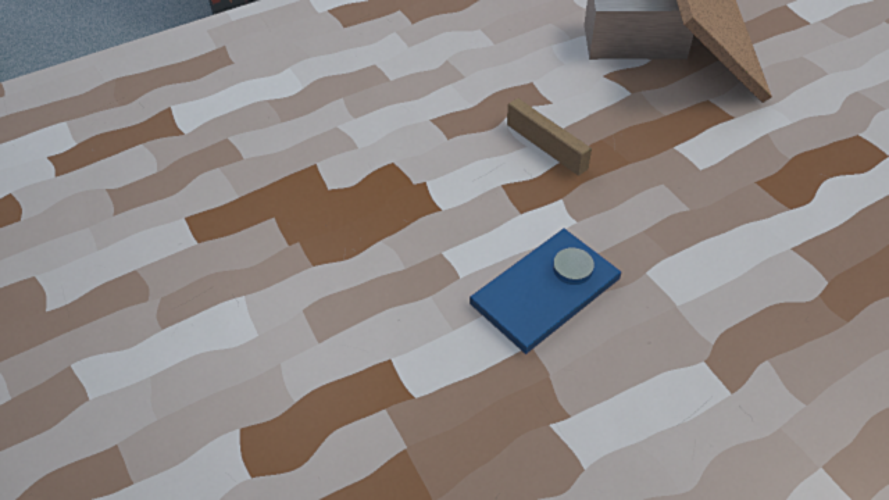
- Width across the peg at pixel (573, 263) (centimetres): 2.5
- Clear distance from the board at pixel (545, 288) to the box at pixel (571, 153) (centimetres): 5.7
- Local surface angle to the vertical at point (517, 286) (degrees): 90
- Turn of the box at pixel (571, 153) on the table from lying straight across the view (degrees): 49
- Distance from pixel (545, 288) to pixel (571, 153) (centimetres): 11.5
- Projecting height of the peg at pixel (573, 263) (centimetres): 0.6
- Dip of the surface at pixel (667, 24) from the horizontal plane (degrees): 90
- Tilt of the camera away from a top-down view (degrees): 40
